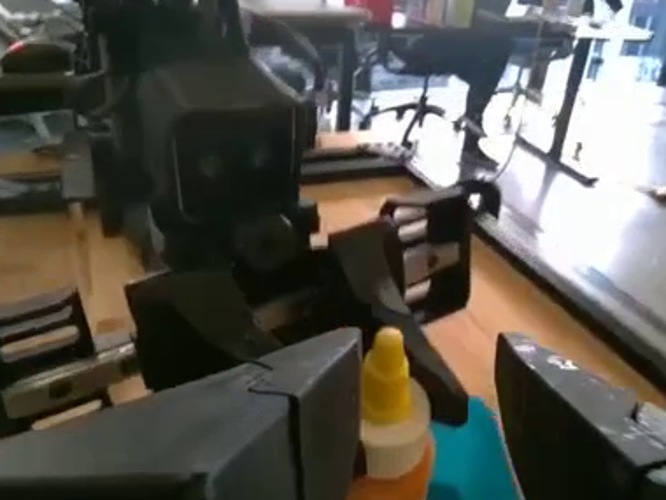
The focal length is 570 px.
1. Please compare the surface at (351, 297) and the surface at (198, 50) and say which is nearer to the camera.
Looking at the surface at (351, 297) and the surface at (198, 50), what sits nearer the lens is the surface at (351, 297).
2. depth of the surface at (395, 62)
Looking through the camera, the surface at (395, 62) is about 3.03 m away.
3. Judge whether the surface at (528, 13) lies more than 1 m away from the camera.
Yes
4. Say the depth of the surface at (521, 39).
From where the picture was taken, the surface at (521, 39) is about 2.73 m away.
